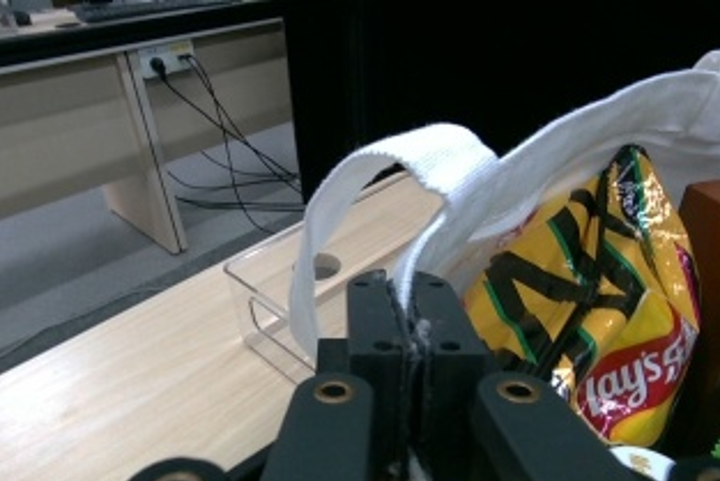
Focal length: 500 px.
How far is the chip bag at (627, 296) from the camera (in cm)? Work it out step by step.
Actual size ~ 7.4 cm
Edge pixels: (530, 222), (691, 345)
Size in pixels = sqrt((691 - 530)**2 + (345 - 222)**2) = 203 px
Distance from the camera = focal length * actual size / size in pixels = 500 * 7.4 / 203 = 18.2 cm
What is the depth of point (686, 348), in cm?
18.5
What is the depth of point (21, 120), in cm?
126.7
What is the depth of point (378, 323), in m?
0.09
